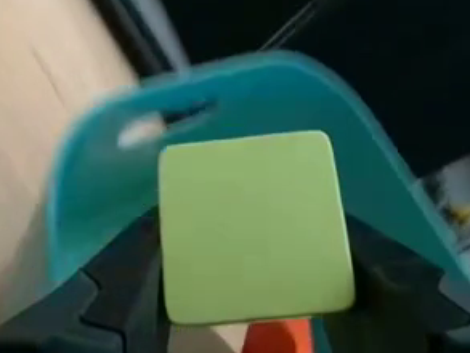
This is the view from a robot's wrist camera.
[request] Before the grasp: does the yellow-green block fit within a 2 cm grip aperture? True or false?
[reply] False.
